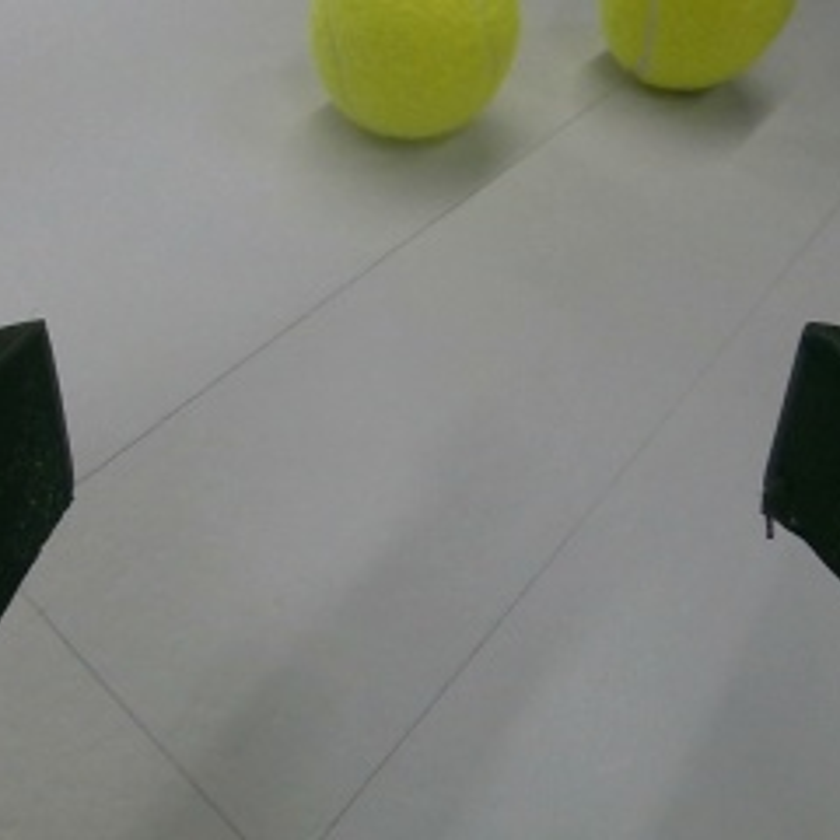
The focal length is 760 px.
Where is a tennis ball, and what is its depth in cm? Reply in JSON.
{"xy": [414, 57], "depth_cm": 22.0}
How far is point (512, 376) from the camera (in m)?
0.201
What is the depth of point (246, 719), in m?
0.144
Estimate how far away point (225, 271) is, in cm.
21.8
